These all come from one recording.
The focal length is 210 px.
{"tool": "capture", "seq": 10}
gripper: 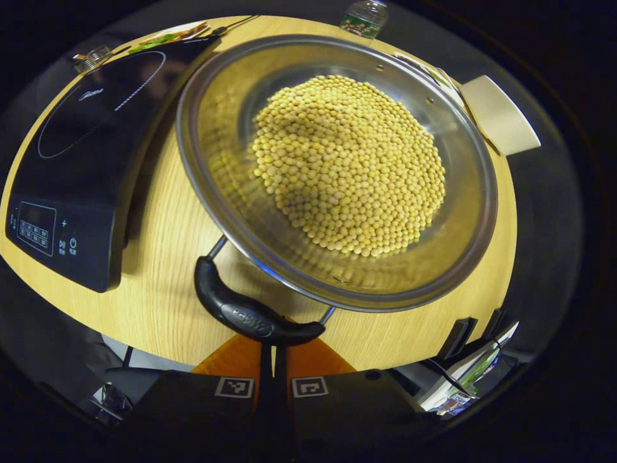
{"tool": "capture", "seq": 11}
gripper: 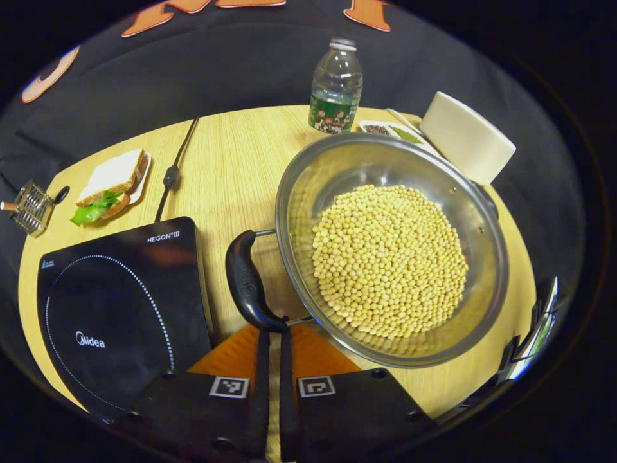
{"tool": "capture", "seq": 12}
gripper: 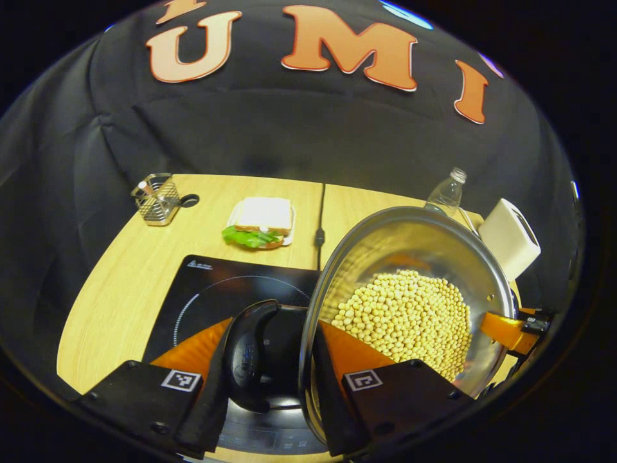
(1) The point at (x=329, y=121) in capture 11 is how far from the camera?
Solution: 229 mm
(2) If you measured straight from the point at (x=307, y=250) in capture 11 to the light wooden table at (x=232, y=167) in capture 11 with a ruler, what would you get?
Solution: 184 mm
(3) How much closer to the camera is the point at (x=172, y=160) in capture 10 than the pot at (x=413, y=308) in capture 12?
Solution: 70 mm
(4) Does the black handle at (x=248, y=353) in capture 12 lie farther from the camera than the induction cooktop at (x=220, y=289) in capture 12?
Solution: no
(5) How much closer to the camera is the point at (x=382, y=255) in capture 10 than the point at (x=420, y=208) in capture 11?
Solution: 78 mm
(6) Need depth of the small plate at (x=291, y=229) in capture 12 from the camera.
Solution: 428 mm
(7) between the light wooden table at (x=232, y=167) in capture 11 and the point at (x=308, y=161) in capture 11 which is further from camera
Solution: the light wooden table at (x=232, y=167) in capture 11
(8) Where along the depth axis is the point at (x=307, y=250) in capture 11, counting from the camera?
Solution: 185 mm
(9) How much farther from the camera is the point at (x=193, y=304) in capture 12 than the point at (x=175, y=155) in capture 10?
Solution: 110 mm
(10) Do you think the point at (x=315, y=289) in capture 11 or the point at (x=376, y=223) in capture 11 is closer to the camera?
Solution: the point at (x=315, y=289) in capture 11
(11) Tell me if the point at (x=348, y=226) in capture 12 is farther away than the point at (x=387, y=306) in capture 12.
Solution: yes
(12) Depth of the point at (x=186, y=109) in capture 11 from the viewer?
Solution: 332 mm
